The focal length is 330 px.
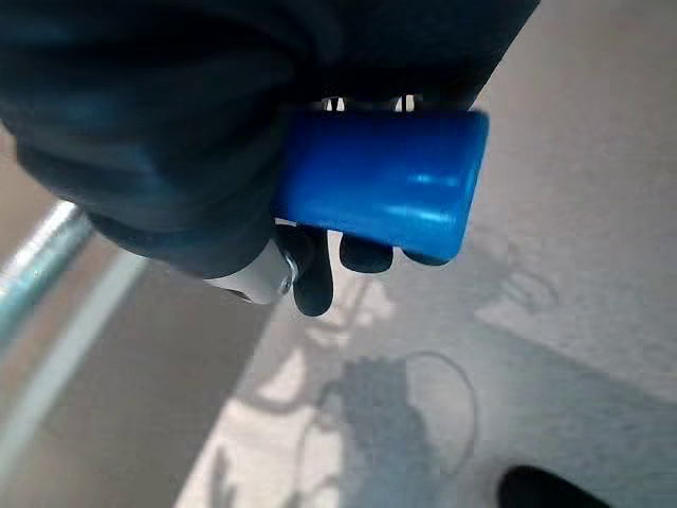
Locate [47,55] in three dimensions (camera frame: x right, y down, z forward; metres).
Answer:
(-0.030, -0.024, 0.036)

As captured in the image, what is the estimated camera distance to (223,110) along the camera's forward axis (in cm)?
5.0

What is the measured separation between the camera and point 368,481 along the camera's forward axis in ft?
1.32

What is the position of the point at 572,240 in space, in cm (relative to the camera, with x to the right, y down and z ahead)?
(33.3, -3.9, 44.7)

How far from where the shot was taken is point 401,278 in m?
0.49

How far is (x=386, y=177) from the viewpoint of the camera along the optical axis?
7.6cm

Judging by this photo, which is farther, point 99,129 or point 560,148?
point 560,148

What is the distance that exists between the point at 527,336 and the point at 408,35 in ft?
1.46

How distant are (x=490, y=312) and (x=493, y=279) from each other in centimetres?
4.7

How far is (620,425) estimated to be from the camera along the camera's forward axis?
35.7 cm

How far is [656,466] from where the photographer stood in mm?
335

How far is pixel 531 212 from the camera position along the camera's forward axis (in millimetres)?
478

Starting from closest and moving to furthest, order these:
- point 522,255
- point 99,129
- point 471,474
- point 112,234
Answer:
point 99,129 → point 112,234 → point 471,474 → point 522,255

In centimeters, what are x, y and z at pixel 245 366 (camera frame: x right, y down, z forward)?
(-11.0, 13.9, 48.1)

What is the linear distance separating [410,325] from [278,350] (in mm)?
191

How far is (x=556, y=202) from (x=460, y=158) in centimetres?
50.7

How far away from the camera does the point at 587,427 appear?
1.197ft

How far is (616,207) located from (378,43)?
545 millimetres

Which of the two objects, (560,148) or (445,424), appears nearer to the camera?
(445,424)

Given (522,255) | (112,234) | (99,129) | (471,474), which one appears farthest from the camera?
(522,255)

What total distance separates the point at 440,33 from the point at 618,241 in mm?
516

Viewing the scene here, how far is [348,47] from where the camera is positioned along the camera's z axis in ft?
0.20

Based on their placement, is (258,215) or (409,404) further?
(409,404)
